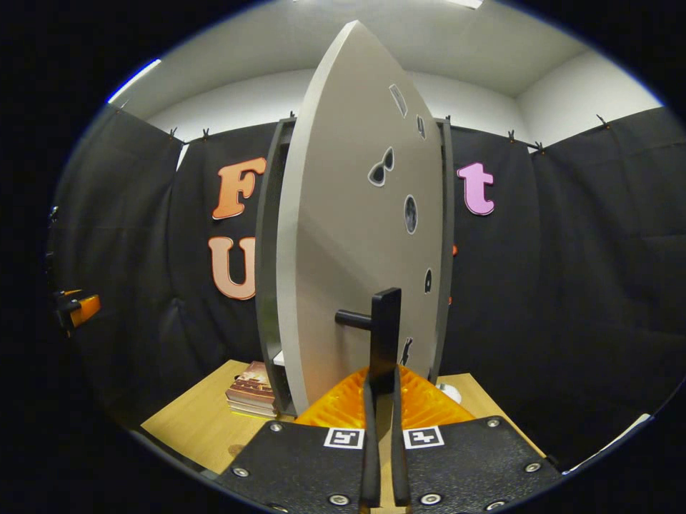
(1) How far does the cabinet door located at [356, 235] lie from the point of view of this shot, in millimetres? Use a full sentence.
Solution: The camera sees the cabinet door located at [356, 235] at a depth of 159 mm.
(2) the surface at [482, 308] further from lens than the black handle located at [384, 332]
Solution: yep
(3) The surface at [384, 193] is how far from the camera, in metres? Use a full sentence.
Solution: The surface at [384, 193] appears at a camera distance of 0.190 m.
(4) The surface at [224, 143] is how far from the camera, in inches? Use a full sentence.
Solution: The surface at [224, 143] lies at roughly 34.3 in from the camera.
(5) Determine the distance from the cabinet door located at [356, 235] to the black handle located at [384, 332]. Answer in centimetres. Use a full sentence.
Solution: The distance separating the cabinet door located at [356, 235] and the black handle located at [384, 332] is roughly 7.6 cm.
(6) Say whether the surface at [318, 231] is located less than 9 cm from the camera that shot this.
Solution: nope
